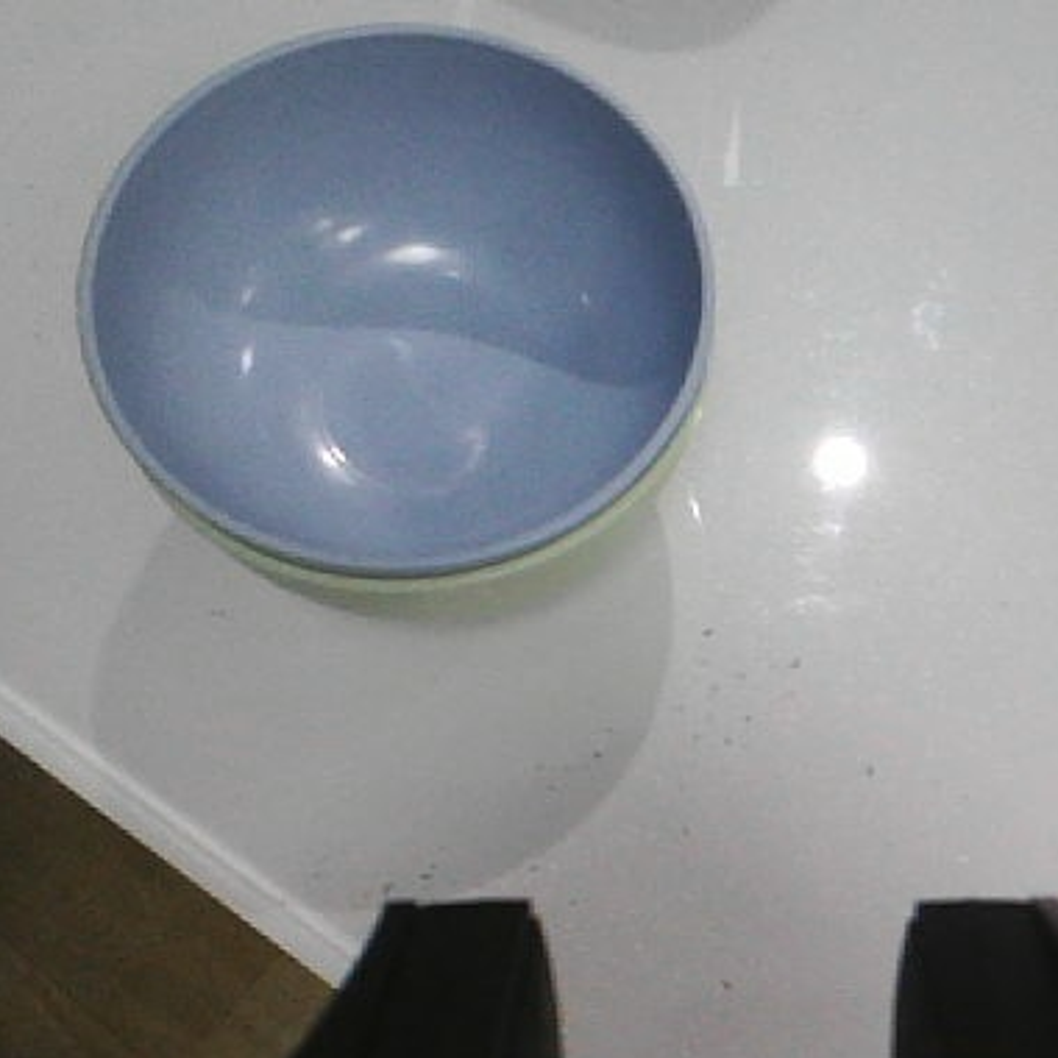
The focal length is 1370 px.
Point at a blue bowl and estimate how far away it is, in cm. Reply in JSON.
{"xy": [396, 279], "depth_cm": 35.5}
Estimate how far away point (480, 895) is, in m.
0.32
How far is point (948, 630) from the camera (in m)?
0.35
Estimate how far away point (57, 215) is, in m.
0.40
